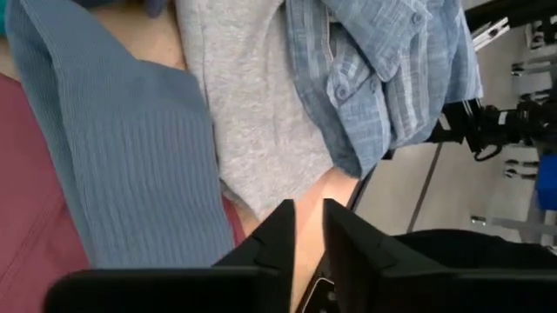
Which edge of the photo, left or right, is the maroon cloth at (x=41, y=248) farther from? -> right
Measuring x from the photo's centre, increasing to the right, is the maroon cloth at (x=41, y=248)'s horizontal error negative or positive? -> negative
In normalised coordinates running from -1 at the left edge to +1 at the right edge, is the ribbed teal cloth at (x=123, y=116)'s horizontal coordinate positive or negative? -> negative
